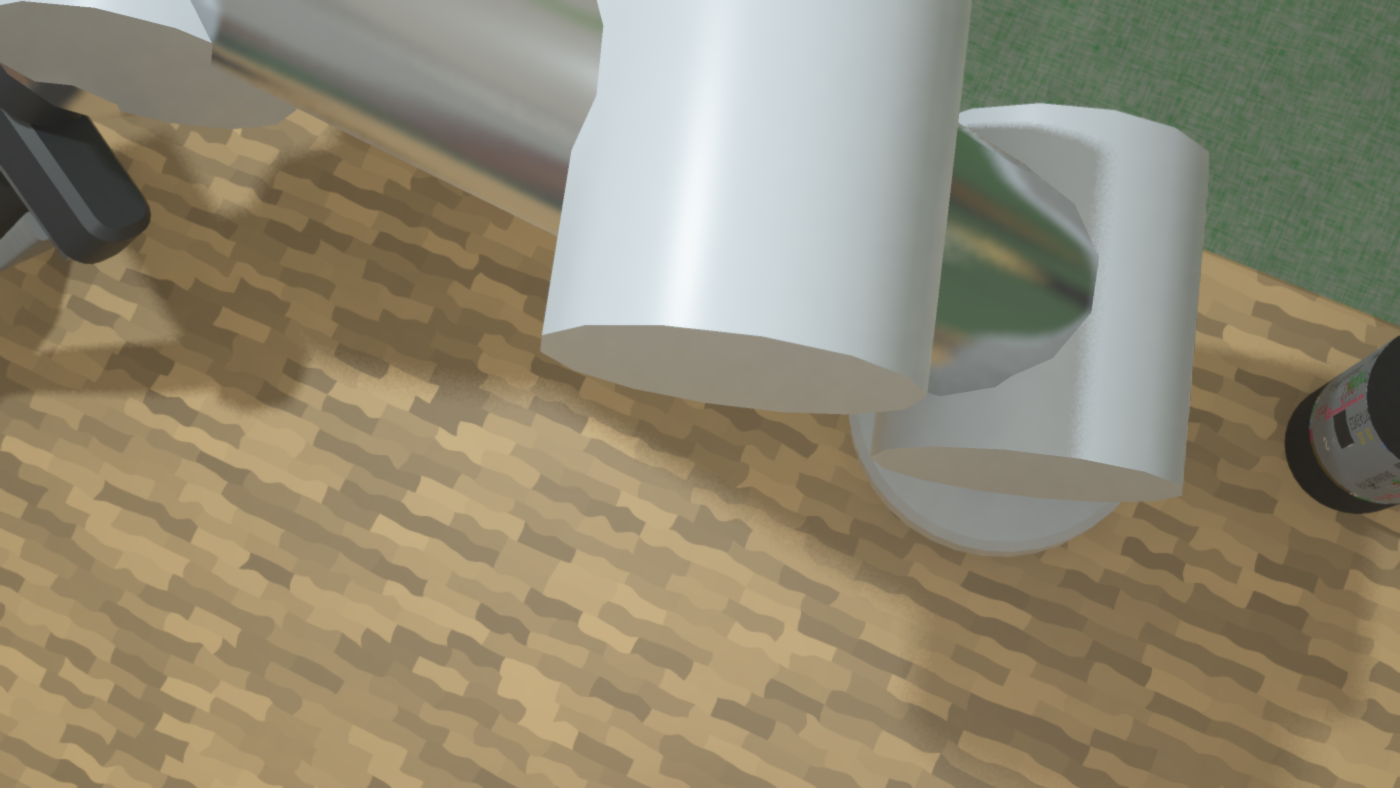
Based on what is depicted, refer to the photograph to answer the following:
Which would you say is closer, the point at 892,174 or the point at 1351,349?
the point at 892,174

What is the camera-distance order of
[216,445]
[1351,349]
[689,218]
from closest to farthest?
1. [689,218]
2. [1351,349]
3. [216,445]

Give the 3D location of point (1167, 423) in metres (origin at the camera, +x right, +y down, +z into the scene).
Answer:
(0.147, 0.009, 0.474)

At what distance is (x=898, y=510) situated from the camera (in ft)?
2.180

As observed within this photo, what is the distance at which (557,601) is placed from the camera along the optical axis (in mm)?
703

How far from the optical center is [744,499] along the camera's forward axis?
702 millimetres

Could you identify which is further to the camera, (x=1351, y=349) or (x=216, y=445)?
(x=216, y=445)

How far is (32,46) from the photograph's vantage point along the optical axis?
0.488m

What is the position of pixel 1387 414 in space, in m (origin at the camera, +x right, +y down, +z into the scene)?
(0.249, 0.007, 0.548)

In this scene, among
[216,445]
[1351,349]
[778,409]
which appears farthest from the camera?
[216,445]

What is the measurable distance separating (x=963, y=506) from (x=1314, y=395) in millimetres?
160

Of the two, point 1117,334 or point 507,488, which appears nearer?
point 1117,334

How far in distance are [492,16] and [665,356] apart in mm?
103

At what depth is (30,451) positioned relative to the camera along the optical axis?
74.5cm

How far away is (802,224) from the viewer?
1.169 ft

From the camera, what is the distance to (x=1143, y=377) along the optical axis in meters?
0.467

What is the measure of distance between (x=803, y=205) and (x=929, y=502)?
1.061 feet

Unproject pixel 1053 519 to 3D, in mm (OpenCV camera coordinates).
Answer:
(152, 54, 651)

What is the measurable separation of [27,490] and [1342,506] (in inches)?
24.22

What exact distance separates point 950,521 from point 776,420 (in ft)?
0.325

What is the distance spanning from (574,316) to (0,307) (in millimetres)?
507

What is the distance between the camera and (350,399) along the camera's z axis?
0.732m

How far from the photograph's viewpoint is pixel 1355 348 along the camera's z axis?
0.684 metres
